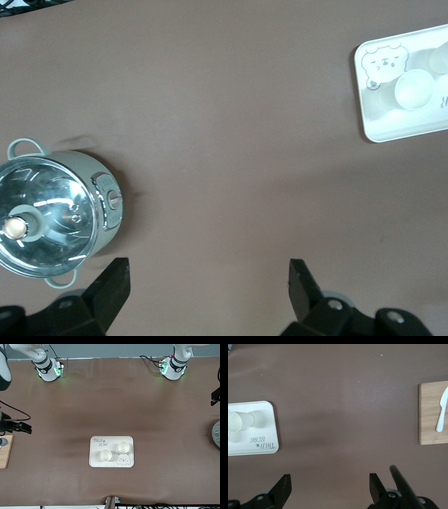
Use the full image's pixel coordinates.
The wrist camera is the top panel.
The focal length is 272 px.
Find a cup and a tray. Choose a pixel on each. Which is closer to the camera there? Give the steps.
Cup: pixel (414, 90), depth ≈ 52.7 cm
Tray: pixel (392, 129), depth ≈ 60.9 cm
Compare the depths: 52.7 < 60.9
Answer: cup
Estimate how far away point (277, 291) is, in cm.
66.7
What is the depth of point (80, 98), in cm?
62.2
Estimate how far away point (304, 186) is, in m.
0.634
